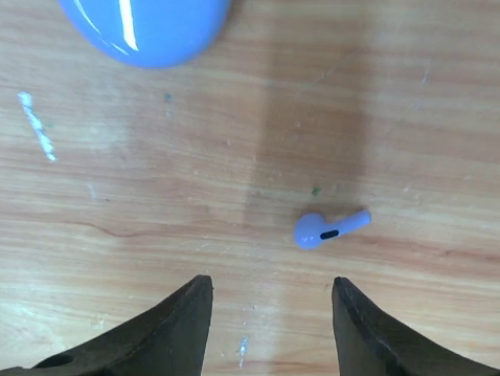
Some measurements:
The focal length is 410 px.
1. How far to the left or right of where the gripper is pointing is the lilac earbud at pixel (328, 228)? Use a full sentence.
With respect to the gripper tips, the lateral displacement of the lilac earbud at pixel (328, 228) is 0.9 in to the right.
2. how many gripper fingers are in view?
Two fingers
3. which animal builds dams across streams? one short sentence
Beavers build dams across streams.
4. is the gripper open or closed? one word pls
Open
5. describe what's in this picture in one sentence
A wrist camera view of a scuffed wooden surface with a small bluish-white earbud, part of a glossy blue rounded object at the top, and two black gripper fingers at the bottom.
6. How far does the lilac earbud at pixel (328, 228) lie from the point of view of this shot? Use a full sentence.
The estimated depth of the lilac earbud at pixel (328, 228) from the camera is 6.8 in.
